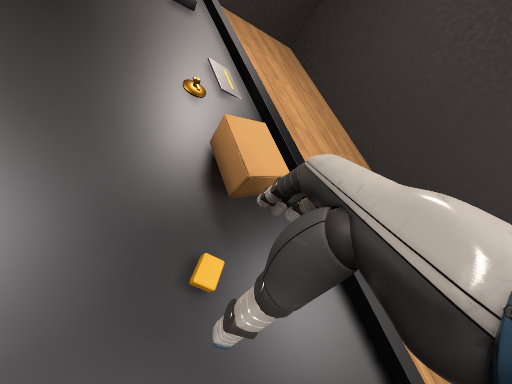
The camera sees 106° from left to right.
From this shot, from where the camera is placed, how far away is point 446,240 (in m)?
0.061

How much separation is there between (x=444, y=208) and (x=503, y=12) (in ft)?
15.214

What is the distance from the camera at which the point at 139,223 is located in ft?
1.028

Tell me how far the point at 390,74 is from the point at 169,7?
13.658 ft

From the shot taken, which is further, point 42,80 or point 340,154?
point 340,154

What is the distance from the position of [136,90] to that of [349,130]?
4.451 metres

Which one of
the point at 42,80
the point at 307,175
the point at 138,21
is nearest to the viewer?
the point at 307,175

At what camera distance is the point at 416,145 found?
129.08 inches

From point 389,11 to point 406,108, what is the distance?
5.860 feet

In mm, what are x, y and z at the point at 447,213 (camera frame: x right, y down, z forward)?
(65, 7, 66)

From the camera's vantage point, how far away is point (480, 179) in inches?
108.72

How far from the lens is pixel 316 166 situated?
143mm

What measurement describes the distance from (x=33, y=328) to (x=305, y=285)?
0.304m

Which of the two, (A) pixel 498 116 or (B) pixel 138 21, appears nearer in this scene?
(B) pixel 138 21

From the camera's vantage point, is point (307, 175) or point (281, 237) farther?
point (307, 175)

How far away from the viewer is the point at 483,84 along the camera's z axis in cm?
267.6

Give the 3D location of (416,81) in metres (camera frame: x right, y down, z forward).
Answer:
(2.692, -1.854, 3.216)

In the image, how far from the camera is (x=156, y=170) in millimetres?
375

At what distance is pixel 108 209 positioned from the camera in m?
0.300

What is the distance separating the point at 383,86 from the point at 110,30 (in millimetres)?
4417

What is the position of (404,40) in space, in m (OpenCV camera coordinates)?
(2.553, -2.604, 3.296)

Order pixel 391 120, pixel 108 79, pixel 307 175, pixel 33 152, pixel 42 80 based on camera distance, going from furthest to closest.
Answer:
1. pixel 391 120
2. pixel 108 79
3. pixel 42 80
4. pixel 33 152
5. pixel 307 175

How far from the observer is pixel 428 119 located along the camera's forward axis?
3138mm
